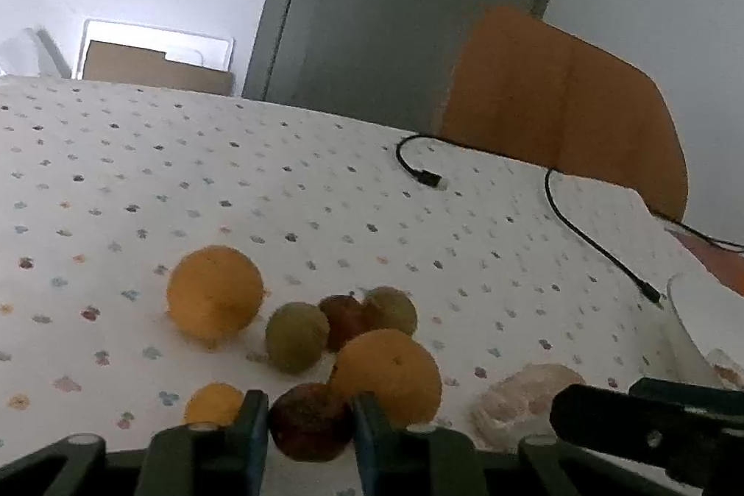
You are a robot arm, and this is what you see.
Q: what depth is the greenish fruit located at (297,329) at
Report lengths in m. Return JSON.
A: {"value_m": 0.211}
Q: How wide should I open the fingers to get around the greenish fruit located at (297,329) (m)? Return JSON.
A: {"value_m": 0.024}
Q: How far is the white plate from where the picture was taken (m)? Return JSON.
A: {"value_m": 0.337}
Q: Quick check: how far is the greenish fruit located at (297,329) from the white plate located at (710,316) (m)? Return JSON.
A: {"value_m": 0.330}
